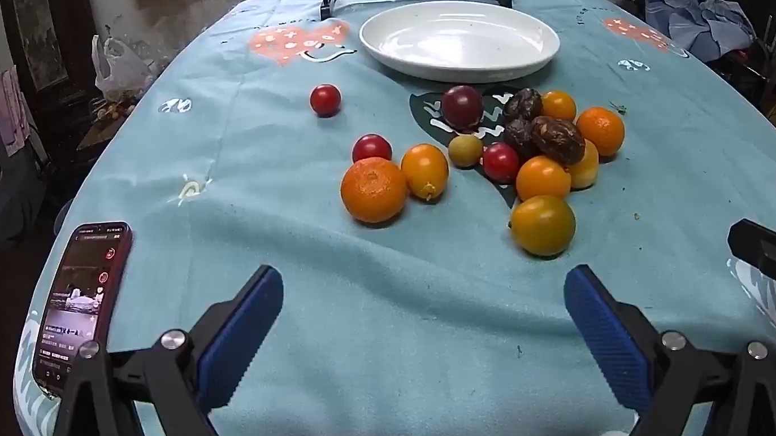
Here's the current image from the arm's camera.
The larger orange near (373, 188) needs to end up where the white plate near (433, 40) is; how far left/right, up/down and forward/back should it go by the camera's axes?
4.6 cm to the right, 18.8 cm up and 23.5 cm forward
Is the larger orange near (373, 188) less broad than 2 cm? Reply YES or NO.
NO
